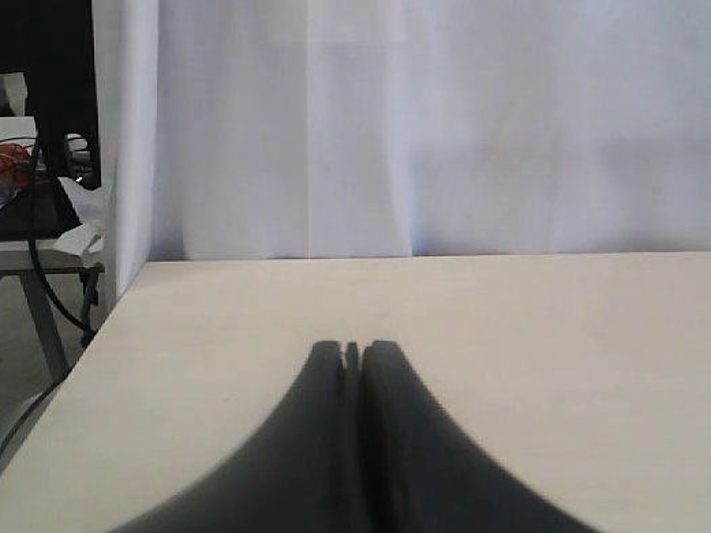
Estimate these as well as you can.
Camera distance of the point at 698,220, in centimetres? No need to be exact. Answer in JSON. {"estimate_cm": 67}
What's the range from the camera to the point at 38,93, in centimetres? No need to be exact. Answer in JSON. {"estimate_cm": 76}
please estimate depth for the point at 265,326
Measure in centimetres. No need to be exact. Answer in JSON. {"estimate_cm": 58}
Depth reading at the point at 401,115, in centimetres? No need to be exact. Answer in JSON. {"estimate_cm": 64}
Depth-wise, which is further back, the point at 109,60 or the point at 699,480? Answer in JSON. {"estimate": "point at 109,60"}
How far apart are the point at 265,326 and the point at 698,220 in real space, point to point, in centimetres? No need to be exact. Answer in JSON. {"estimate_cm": 44}
